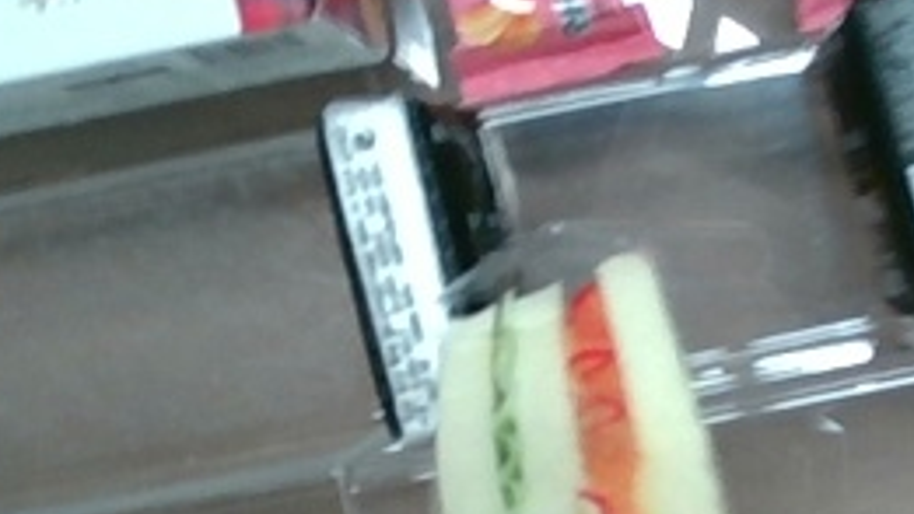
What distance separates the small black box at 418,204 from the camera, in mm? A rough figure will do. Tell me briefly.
Approximately 295 mm.
